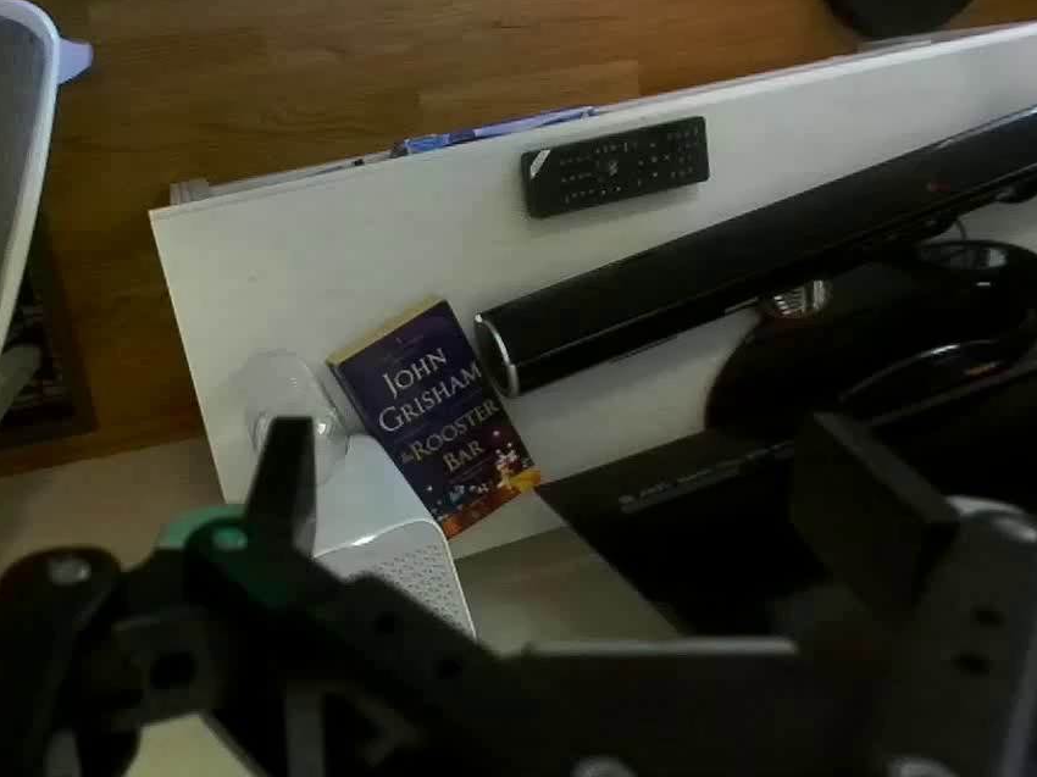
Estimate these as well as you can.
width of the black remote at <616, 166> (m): 0.06
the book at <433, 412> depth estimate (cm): 74
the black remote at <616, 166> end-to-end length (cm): 16
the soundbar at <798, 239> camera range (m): 0.74
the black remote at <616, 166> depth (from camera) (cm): 73
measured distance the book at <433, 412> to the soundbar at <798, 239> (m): 0.33
